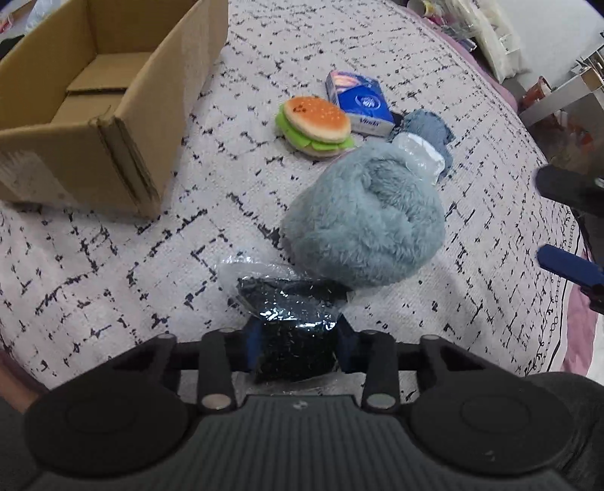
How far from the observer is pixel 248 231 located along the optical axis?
17.2cm

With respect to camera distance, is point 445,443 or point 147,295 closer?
point 445,443

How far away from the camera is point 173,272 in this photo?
0.15 m

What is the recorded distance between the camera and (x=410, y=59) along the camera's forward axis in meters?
0.31

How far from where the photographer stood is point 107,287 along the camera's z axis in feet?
0.47

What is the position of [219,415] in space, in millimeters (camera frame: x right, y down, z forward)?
(-18, 37, 55)

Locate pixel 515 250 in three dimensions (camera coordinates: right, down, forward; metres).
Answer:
(0.240, -0.001, 0.244)

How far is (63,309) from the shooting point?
0.13m

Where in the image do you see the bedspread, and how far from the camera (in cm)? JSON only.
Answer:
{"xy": [113, 264], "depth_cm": 15.0}

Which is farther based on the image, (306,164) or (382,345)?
(306,164)

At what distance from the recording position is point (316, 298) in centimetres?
13.6

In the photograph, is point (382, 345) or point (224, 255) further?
point (224, 255)

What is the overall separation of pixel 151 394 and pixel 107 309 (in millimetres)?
113

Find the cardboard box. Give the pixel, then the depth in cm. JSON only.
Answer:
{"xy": [125, 124], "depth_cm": 8.4}

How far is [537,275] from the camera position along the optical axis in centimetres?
25.5

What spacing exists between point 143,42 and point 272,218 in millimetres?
238

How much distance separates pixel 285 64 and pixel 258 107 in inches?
2.96

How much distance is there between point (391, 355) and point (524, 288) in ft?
0.88

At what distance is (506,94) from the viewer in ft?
1.33
